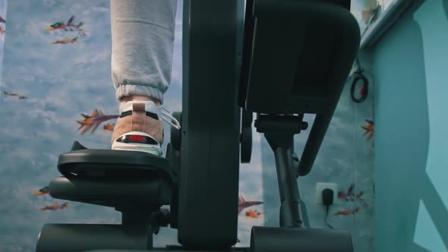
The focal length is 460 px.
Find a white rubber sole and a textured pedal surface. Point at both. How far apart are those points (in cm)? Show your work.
White rubber sole: at (137, 146), depth ≈ 73.9 cm
Textured pedal surface: at (114, 164), depth ≈ 68.2 cm
Difference across the image ≈ 3.4 cm
Depth difference = 73.9 − 68.2 = 5.7 cm
Total distance = √(difference across the image² + depth difference²) = √(3.4² + 5.7²) = 6.6 cm
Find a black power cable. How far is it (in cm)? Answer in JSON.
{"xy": [327, 203], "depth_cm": 169.0}
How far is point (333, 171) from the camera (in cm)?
173.9
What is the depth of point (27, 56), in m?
1.800
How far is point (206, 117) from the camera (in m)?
0.785
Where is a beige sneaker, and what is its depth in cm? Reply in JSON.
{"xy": [140, 127], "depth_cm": 75.6}
